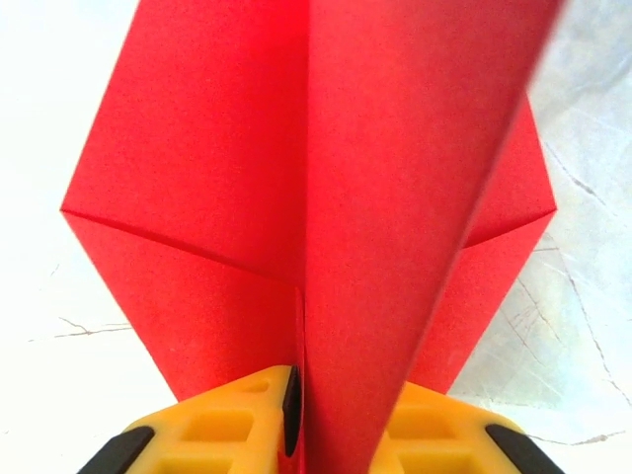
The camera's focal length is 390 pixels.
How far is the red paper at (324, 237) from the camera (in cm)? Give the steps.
Physical size ≈ 10.0 cm
Opposite edges: (79, 237), (537, 237)
Apparent size = 537 − 79 = 458 px
Distance from the camera = focal length × physical size / apparent size = 390 × 10.0 / 458 = 8.5 cm
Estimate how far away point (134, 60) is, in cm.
7.7
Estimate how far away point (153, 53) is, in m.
0.077
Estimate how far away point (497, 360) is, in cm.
9.0
